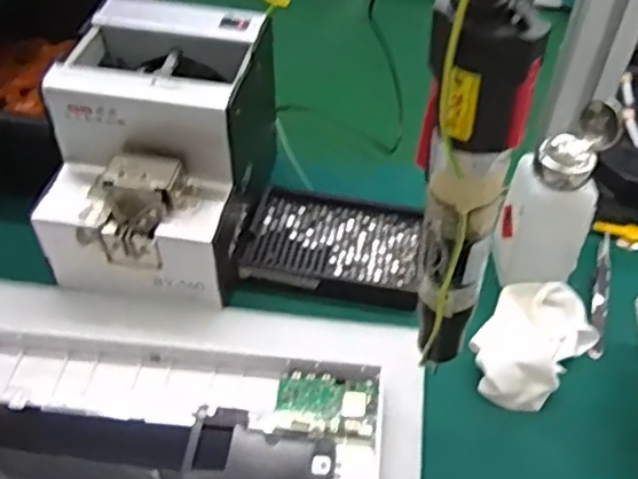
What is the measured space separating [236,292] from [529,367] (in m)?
0.22

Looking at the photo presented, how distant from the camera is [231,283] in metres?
0.51

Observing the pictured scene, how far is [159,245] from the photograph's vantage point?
46.4 cm

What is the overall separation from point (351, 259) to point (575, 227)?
0.17 metres

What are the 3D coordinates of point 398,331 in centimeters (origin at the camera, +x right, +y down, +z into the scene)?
(5.7, 6.7, 48.3)

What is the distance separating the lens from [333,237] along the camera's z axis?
1.788ft

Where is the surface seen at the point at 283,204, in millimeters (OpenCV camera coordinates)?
(-29, -29, 568)

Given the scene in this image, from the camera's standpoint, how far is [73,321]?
0.50 metres

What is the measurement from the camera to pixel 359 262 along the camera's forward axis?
527mm

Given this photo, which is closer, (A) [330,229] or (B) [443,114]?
(B) [443,114]

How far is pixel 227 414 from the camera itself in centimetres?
43.1

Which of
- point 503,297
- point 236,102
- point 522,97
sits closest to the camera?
point 522,97

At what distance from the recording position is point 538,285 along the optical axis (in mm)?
504

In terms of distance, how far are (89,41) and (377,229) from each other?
0.849 ft

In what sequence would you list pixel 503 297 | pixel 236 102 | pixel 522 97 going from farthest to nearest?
pixel 503 297
pixel 236 102
pixel 522 97

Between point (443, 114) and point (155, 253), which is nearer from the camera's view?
point (443, 114)

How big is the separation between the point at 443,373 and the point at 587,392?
0.10 m

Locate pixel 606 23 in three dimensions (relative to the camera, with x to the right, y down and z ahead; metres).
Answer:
(0.194, -0.146, 0.441)

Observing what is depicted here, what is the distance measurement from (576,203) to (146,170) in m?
0.30

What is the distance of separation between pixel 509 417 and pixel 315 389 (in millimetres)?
135

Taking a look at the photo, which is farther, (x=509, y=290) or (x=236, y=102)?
(x=509, y=290)

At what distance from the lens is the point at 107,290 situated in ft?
1.68

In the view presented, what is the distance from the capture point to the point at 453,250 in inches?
12.42
